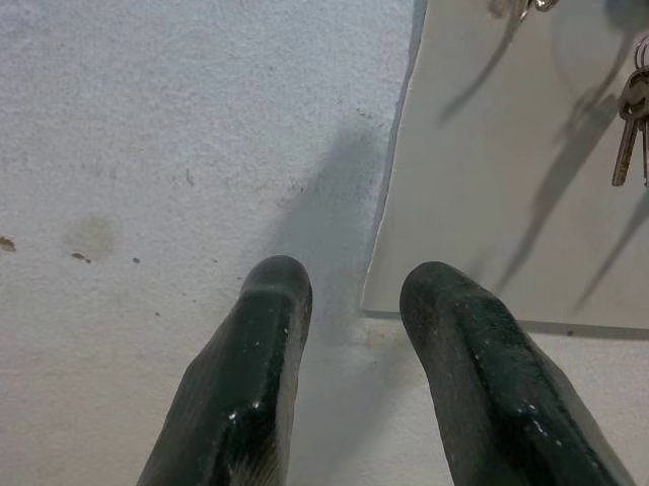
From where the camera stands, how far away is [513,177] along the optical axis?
203 millimetres

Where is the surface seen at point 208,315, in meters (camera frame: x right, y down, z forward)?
(-0.066, 0.040, 0.223)

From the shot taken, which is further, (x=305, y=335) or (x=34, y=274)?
(x=34, y=274)

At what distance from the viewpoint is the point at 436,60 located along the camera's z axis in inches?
6.87

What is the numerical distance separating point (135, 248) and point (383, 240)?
124 millimetres

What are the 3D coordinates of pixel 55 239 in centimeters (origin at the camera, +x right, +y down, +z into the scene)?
(-13.3, -0.1, 19.8)

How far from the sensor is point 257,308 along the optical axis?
0.236 ft

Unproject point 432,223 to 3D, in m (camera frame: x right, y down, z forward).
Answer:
(0.052, -0.010, 0.210)

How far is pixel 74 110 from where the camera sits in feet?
0.570

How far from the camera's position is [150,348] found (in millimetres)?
229

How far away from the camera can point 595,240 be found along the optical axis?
0.226 m

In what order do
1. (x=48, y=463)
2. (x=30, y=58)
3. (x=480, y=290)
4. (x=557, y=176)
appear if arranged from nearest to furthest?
(x=480, y=290), (x=30, y=58), (x=557, y=176), (x=48, y=463)

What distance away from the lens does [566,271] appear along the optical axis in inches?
9.19

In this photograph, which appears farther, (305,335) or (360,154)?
(360,154)

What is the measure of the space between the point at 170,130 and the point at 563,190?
0.630ft

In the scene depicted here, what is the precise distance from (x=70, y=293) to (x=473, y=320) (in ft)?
0.696

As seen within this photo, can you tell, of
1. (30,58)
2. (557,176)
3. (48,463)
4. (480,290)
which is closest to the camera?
(480,290)

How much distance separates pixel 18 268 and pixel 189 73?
0.131 metres

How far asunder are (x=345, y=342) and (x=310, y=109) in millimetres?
131

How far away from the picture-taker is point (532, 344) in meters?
0.067

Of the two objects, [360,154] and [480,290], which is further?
[360,154]

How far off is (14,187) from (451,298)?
0.201m

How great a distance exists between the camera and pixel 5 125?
17.4cm
